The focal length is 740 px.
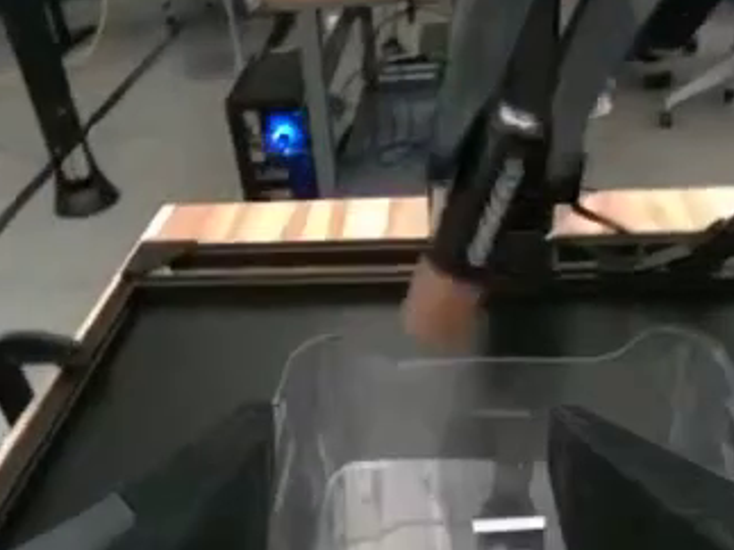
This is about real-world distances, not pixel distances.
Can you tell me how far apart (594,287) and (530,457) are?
0.22 meters

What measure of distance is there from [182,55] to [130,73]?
54.1cm

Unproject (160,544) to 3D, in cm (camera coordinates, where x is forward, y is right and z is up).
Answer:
(6.2, -1.8, -2.3)

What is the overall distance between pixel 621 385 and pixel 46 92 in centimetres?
320.8

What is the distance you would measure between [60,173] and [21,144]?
644mm

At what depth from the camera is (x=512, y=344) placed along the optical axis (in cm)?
62.5

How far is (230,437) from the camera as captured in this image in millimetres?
88

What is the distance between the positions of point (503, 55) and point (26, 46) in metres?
3.37

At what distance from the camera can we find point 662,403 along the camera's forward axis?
478 mm

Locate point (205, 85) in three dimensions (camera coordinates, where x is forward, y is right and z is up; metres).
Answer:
(4.216, -0.919, 1.070)

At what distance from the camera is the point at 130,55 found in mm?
4514

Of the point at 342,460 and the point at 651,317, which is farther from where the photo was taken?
the point at 651,317

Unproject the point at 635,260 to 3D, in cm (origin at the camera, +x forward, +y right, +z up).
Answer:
(67.0, 24.1, 1.2)

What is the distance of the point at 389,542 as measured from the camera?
1.543 feet

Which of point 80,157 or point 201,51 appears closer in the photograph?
point 80,157

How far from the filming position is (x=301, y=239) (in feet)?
2.55

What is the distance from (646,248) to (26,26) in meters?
3.05

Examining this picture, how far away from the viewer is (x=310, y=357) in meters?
0.48

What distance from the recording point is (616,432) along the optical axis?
94mm

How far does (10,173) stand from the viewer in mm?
3458

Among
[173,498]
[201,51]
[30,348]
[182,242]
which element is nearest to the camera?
[173,498]

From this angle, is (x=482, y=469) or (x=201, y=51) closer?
(x=482, y=469)

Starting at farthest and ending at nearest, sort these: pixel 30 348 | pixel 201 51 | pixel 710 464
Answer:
pixel 201 51
pixel 30 348
pixel 710 464
